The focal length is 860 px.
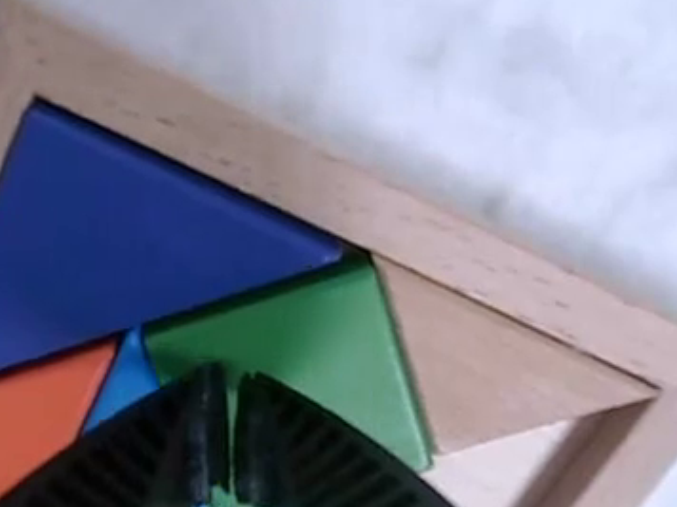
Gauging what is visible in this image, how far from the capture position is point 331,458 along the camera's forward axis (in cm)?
10.7

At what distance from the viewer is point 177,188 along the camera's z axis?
0.121 meters

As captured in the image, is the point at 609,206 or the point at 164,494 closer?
the point at 164,494

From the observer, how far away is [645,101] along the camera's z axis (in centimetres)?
13.4

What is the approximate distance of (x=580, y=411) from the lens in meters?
0.141

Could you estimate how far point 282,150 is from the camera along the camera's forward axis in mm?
122

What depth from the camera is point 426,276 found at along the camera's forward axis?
13.1 cm

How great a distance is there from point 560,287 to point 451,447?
0.031 metres

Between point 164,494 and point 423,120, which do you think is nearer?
point 164,494

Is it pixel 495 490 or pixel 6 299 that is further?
pixel 495 490

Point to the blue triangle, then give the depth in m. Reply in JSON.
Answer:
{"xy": [116, 240], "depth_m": 0.123}

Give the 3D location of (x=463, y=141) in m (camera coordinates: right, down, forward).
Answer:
(0.019, -0.017, 0.134)

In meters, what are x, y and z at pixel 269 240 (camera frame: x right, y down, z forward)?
(-0.010, -0.002, 0.125)

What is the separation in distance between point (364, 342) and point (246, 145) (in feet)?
0.115

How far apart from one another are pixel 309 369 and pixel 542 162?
48mm

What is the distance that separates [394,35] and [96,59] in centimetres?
4.3

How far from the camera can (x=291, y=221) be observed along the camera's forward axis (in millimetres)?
126

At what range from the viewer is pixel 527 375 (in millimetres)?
138
